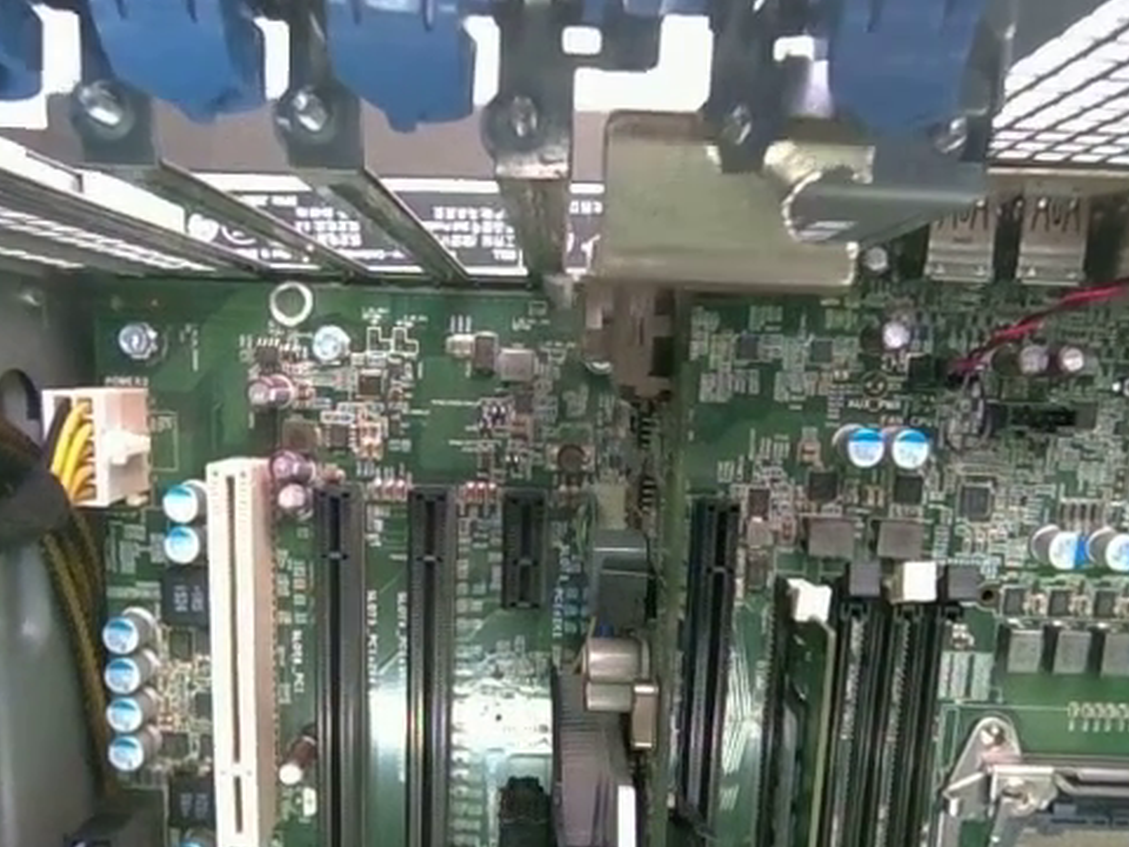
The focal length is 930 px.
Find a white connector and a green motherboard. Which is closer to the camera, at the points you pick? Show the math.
White connector: at (121, 410), depth ≈ 18.7 cm
Green motherboard: at (953, 676), depth ≈ 20.9 cm
Compare the depths: 18.7 < 20.9
Closer to the camera: white connector
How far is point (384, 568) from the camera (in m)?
0.21
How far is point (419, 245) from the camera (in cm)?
14.8
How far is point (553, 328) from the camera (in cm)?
19.8
